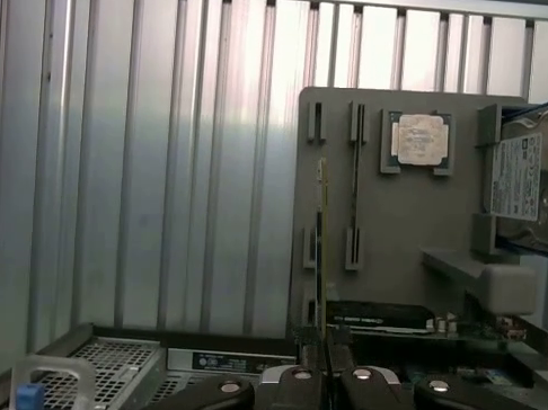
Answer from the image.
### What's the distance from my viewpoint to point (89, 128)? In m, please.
0.41

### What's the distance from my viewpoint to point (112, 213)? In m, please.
0.41

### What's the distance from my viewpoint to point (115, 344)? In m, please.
0.40

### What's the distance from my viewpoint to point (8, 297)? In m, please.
0.42

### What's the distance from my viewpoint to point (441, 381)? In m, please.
0.10

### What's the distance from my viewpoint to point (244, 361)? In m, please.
0.39

